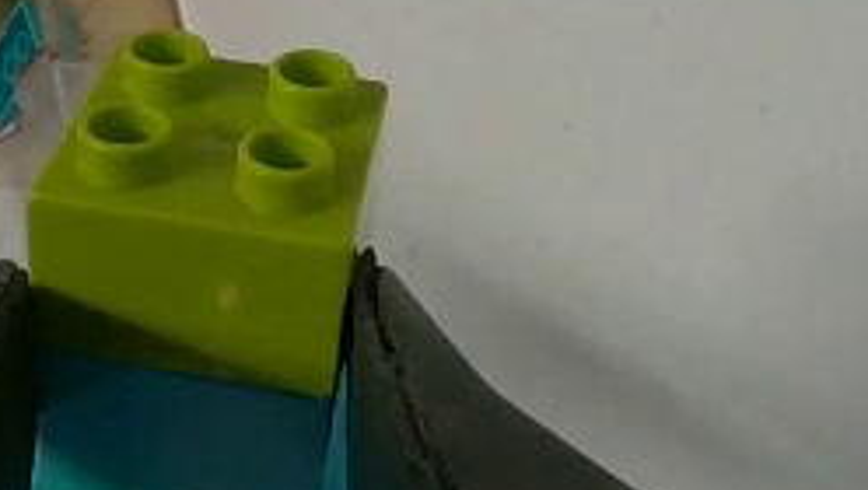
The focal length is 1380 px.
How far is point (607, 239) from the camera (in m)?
0.386
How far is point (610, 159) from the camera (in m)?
0.385
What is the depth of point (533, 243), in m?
0.409
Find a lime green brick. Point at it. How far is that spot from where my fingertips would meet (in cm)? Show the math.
Where the fingertips would meet: at (198, 292), depth ≈ 14.9 cm
Lime green brick: at (197, 204), depth ≈ 13.2 cm
Ahead = object depth − fingertip depth = 13.2 − 14.9 = -1.7 cm
Right of the fingertips ≈ 0.1 cm
Down from the fingertips ≈ -1.0 cm
Total distance = √(ahead² + right² + down²) = √((-1.7)² + 0.1² + (-1.0)²) = 2.0 cm
